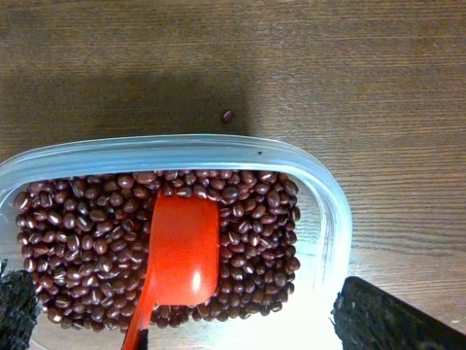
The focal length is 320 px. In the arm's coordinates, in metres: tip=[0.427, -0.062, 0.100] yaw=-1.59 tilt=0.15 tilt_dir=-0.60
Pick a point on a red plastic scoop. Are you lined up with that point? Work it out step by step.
Red plastic scoop: at (183, 257)
Going straight down, the gripper lands at: (182, 222)
Offset right in the picture ≈ 0.001 m
Offset up in the picture ≈ -0.014 m
Picture right, in the arm's axes = (cos(yaw), sin(yaw)) = (cos(-1.59), sin(-1.59)) = (-0.019, -1.000)
Picture up, in the arm's axes = (-sin(yaw), cos(yaw)) = (1.000, -0.019)
Move = offset right × picture right + offset up × picture up = 0.001 × (-0.019, -1.000) + (-0.014) × (1.000, -0.019) = (-0.014, -0.001) m
Goal = tip + move = (0.427, -0.062) + (-0.014, -0.001) = (0.413, -0.063) m
Distance to move = √((-0.014)² + (-0.001)²) = 0.014 m
Lined up (within 0.02 m)? 0.014 < 0.02, so yes
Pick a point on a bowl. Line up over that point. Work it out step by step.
Bowl: at (297, 326)
Going straight down, the gripper lands at: (182, 222)
Offset right in the picture ≈ 0.093 m
Offset up in the picture ≈ -0.123 m
Picture right, in the arm's axes = (cos(yaw), sin(yaw)) = (cos(-1.59), sin(-1.59)) = (-0.019, -1.000)
Picture up, in the arm's axes = (-sin(yaw), cos(yaw)) = (1.000, -0.019)
Move = offset right × picture right + offset up × picture up = 0.093 × (-0.019, -1.000) + (-0.123) × (1.000, -0.019) = (-0.125, -0.091) m
Goal = tip + move = (0.427, -0.062) + (-0.125, -0.091) = (0.302, -0.153) m
Distance to move = √((-0.125)² + (-0.091)²) = 0.155 m
Lined up before moving (within 0.02 m)? 0.155 ≥ 0.02, so no
